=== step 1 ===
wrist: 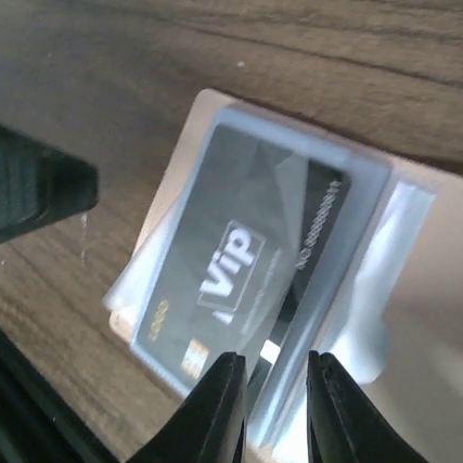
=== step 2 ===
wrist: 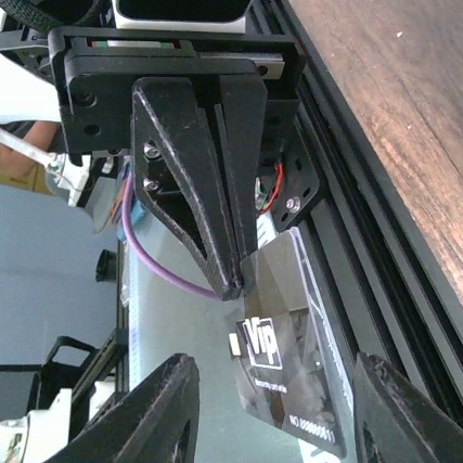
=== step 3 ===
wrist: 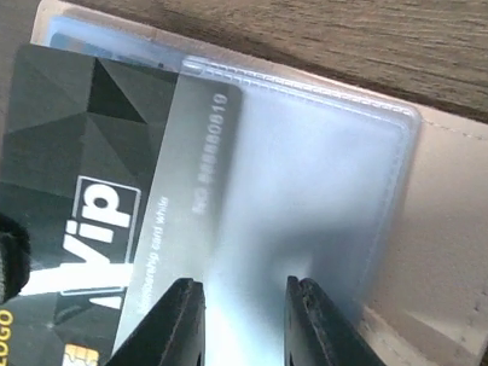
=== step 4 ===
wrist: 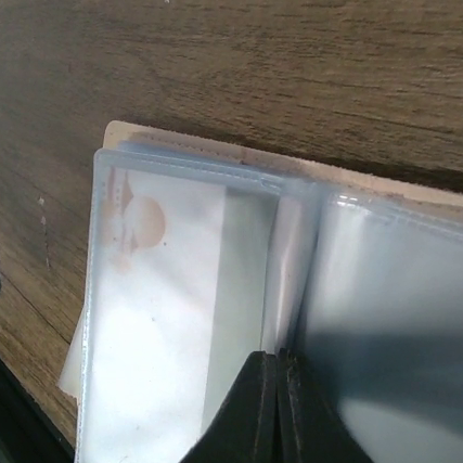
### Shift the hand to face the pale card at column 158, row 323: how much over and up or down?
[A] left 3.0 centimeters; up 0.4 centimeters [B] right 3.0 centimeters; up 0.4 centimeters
A

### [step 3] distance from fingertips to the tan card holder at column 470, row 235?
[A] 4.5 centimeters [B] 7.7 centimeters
A

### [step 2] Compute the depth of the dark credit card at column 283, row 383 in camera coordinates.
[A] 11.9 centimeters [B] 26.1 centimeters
A

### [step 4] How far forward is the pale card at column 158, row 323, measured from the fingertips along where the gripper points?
1.4 centimeters

